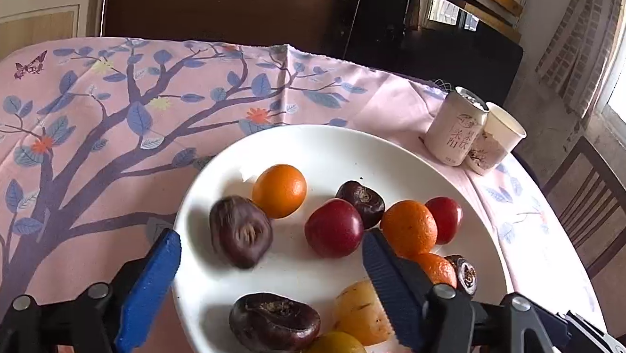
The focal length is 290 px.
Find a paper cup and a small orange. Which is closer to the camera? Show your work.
Paper cup: pixel (503, 132), depth ≈ 27.8 cm
Small orange: pixel (278, 191), depth ≈ 19.3 cm
Depths: 19.3 < 27.8
Closer to the camera: small orange
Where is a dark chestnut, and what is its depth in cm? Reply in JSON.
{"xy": [273, 326], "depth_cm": 11.7}
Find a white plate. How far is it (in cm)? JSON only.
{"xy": [330, 155], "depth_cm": 25.7}
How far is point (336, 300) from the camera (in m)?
0.150
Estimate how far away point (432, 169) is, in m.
0.252
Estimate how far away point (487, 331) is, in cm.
5.3
